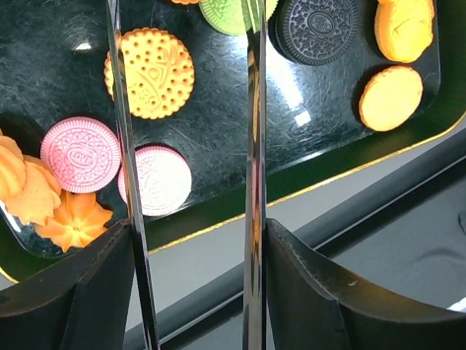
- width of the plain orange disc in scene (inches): 2
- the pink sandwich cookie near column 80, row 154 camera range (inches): 9
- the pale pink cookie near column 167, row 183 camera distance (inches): 9
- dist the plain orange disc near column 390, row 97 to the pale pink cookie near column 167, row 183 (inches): 6
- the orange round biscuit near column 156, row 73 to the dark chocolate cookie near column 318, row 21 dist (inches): 4
